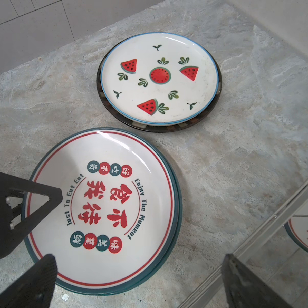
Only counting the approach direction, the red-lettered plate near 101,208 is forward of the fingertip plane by 4.9 in.
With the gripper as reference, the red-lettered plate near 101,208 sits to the left.
